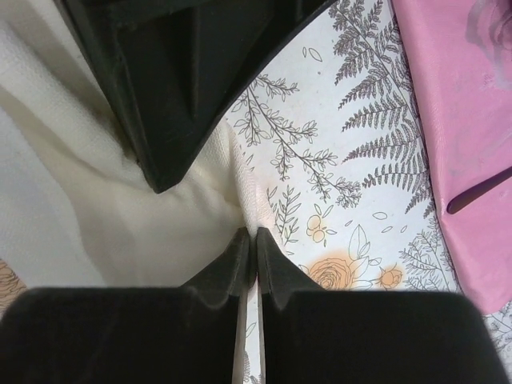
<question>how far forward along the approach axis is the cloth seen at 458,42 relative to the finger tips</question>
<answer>Looking down the gripper's axis, the fingertips are behind the cloth seen at 458,42 by 9.2 centimeters.</answer>
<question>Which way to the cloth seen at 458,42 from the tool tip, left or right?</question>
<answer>Relative to the gripper, the cloth seen at 458,42 is on the right.</answer>
